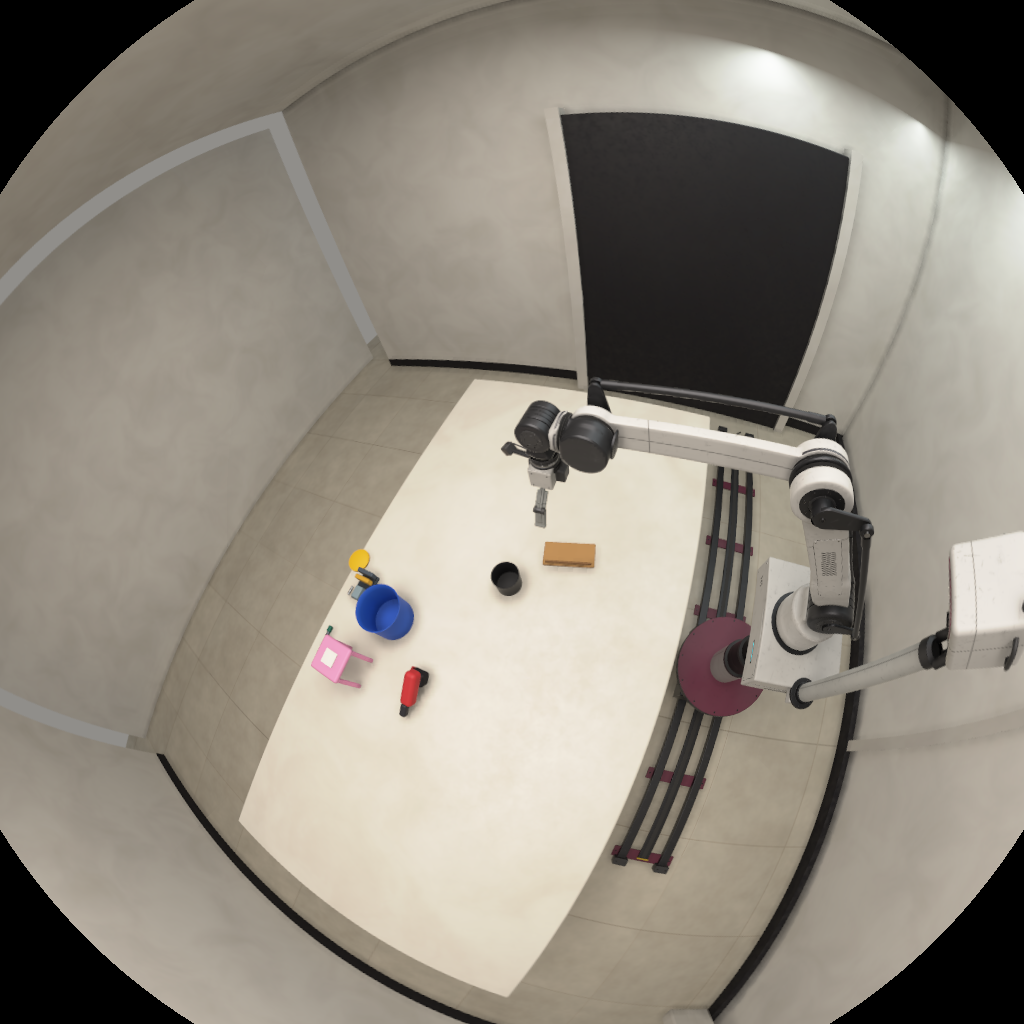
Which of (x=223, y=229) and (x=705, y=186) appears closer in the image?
(x=705, y=186)

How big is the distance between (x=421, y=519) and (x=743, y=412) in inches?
96.37

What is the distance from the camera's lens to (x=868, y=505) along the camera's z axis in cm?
158.3

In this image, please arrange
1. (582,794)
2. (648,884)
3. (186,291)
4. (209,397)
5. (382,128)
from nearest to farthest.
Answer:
1. (582,794)
2. (648,884)
3. (382,128)
4. (186,291)
5. (209,397)

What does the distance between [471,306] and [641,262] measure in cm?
144.0

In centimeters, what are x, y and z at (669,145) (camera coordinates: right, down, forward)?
(81.6, -189.8, 105.6)

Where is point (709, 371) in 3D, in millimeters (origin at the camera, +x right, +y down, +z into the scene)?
(1409, -1002, 2195)

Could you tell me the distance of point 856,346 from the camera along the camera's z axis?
146.2 cm

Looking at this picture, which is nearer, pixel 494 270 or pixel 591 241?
pixel 591 241

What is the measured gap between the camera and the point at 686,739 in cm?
138.4

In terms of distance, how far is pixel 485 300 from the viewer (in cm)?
254.9

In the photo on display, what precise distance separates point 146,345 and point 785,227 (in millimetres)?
4202

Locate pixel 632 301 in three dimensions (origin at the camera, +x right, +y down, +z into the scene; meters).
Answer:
(0.792, -1.383, 2.021)

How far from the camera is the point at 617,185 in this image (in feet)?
4.547

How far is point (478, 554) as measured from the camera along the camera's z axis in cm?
131.6

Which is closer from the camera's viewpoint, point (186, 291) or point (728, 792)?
point (728, 792)

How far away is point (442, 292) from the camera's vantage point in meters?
2.602

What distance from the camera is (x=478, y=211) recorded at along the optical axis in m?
1.882

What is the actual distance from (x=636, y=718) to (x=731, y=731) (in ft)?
3.253

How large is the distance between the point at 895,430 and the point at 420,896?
3251 millimetres

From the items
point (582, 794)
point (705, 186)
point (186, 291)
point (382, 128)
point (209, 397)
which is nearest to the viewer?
point (582, 794)

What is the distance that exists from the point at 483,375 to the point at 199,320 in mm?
2604

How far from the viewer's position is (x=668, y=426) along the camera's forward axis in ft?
1.803
